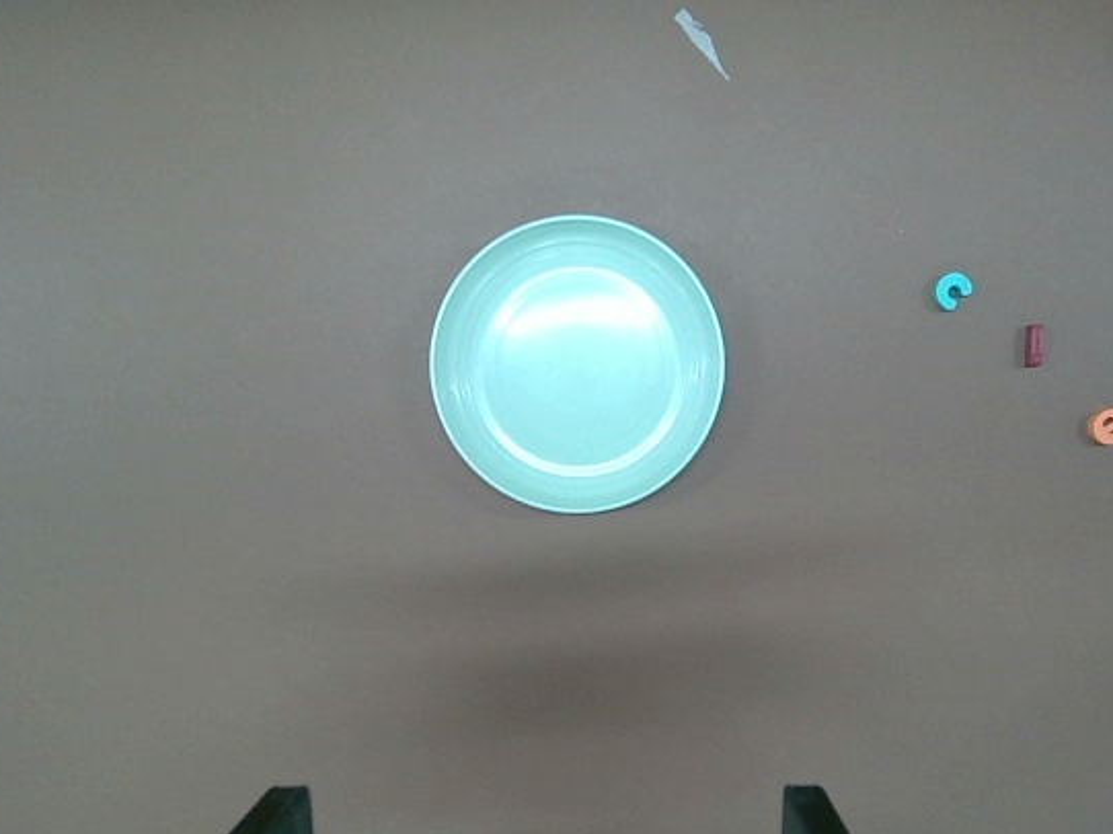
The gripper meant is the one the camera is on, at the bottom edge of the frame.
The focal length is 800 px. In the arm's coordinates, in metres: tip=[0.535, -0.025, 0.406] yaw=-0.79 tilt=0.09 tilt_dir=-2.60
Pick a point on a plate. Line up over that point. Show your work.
Plate: pixel (578, 354)
Going straight down, the gripper lands at: (597, 490)
Offset right in the picture ≈ -0.012 m
Offset up in the picture ≈ 0.093 m
Picture right, in the arm's axes = (cos(yaw), sin(yaw)) = (cos(-0.79), sin(-0.79)) = (0.704, -0.710)
Picture up, in the arm's axes = (-sin(yaw), cos(yaw)) = (0.710, 0.704)
Move = offset right × picture right + offset up × picture up = -0.012 × (0.704, -0.710) + 0.093 × (0.710, 0.704) = (0.058, 0.074) m
Goal = tip + move = (0.535, -0.025) + (0.058, 0.074) = (0.593, 0.049) m
Length of the move = √(0.058² + 0.074²) = 0.094 m
Lined up already (within 0.02 m)? 0.094 ≥ 0.02, so no
